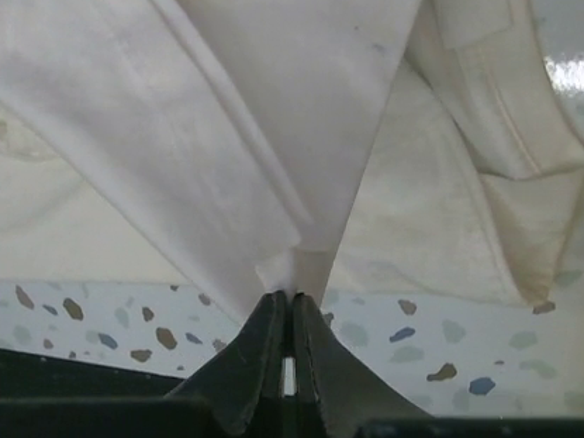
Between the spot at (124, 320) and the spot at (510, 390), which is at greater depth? The spot at (124, 320).
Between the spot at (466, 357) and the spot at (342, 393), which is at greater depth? The spot at (466, 357).
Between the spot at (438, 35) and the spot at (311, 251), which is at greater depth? The spot at (438, 35).
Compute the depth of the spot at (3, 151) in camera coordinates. 12.8 inches.
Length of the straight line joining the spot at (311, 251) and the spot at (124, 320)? 9.2 inches.
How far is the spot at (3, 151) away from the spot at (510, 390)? 12.6 inches.
